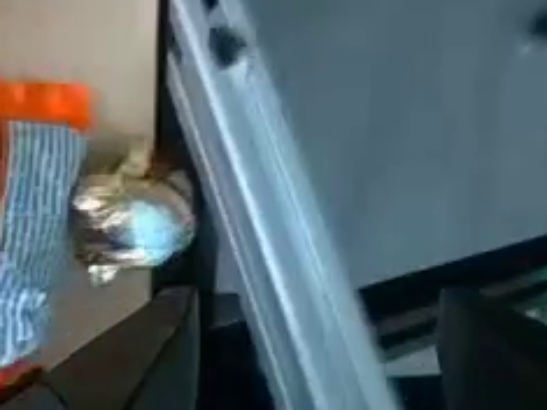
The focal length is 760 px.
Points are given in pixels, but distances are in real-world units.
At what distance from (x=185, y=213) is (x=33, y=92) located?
0.051 m

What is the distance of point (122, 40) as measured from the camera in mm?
181

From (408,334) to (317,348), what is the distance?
0.111 m

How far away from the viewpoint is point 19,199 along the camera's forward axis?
17.6cm

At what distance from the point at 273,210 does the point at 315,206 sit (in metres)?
0.011

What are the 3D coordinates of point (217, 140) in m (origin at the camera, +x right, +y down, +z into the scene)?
(-0.013, -0.015, 0.174)

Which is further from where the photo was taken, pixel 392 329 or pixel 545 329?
pixel 392 329

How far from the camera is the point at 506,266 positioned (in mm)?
297

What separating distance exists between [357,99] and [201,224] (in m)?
0.063

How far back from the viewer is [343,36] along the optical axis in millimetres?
217

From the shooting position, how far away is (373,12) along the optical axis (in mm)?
219

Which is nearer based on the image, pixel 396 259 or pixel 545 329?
pixel 545 329

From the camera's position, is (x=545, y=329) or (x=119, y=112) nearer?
(x=545, y=329)

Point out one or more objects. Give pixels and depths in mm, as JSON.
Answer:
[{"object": "foil ball", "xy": [131, 215], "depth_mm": 194}]

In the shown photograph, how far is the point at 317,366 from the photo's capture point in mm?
163

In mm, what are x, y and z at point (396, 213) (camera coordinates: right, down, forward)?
(42, 3, 260)

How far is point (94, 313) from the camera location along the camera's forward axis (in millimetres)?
208

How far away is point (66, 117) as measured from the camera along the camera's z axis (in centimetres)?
18.1
